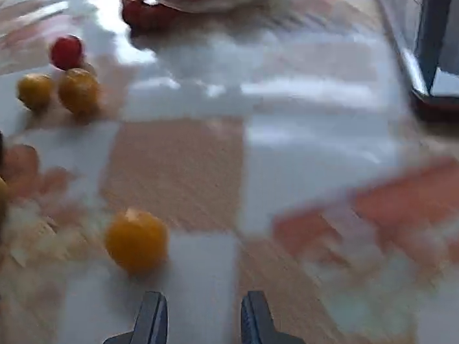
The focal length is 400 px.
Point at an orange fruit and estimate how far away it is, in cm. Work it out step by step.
Location: (137, 237)
Opposite edges: (112, 221), (163, 262)
Size in pixels = √((163 - 112)² + (262 - 221)²) = 65 px
True size ≈ 2.4 cm
Depth = focal length × true size / size in pixels = 400 × 2.4 / 65 = 14.8 cm
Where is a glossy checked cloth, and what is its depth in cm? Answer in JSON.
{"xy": [450, 263], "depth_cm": 12.7}
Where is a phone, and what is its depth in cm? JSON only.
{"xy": [458, 67], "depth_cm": 16.8}
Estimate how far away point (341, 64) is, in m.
0.195
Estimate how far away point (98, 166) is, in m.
0.186
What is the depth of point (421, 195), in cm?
14.5
